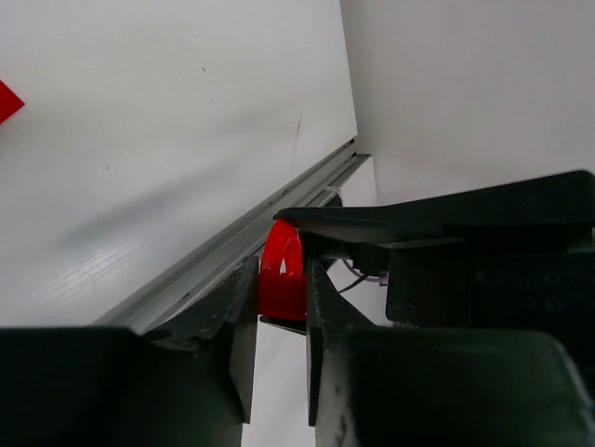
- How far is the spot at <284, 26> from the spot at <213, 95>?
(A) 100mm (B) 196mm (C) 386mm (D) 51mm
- (B) 196mm
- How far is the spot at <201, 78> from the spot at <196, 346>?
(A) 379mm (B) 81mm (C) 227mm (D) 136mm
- (A) 379mm
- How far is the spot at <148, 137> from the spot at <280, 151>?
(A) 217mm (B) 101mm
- (A) 217mm
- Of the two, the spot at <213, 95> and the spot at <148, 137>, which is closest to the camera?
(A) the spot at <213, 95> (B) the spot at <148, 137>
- (B) the spot at <148, 137>
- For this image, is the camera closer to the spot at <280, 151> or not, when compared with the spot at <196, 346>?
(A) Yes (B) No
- (B) No
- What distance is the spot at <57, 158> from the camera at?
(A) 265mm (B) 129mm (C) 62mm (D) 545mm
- (A) 265mm
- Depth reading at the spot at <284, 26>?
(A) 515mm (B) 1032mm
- (A) 515mm
